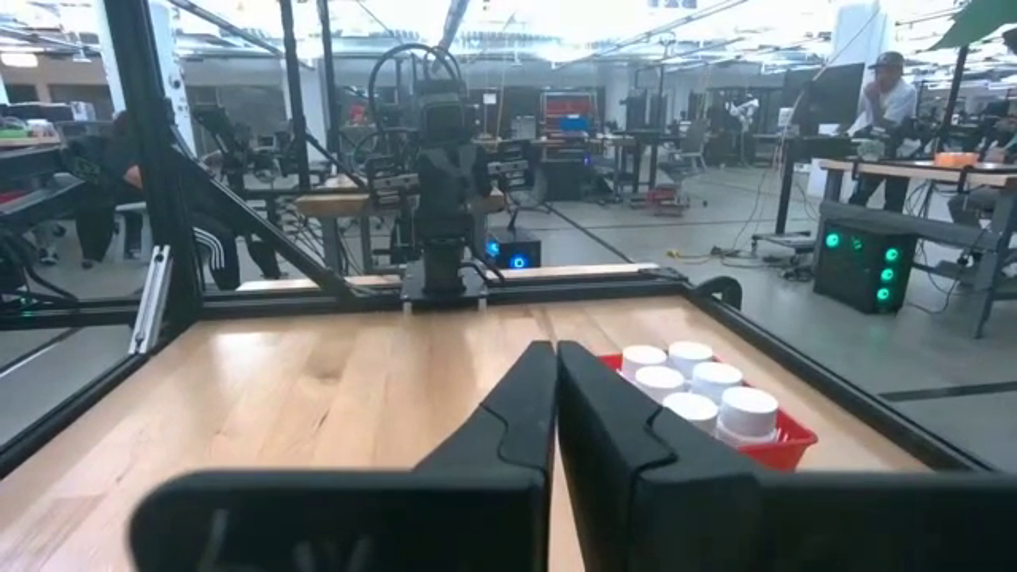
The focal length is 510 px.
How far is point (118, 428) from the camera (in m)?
0.462
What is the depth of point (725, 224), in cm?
492.4
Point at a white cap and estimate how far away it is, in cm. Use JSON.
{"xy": [747, 402], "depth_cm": 35.6}
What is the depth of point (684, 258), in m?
4.186
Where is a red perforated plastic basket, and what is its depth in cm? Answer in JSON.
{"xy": [779, 455], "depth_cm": 33.4}
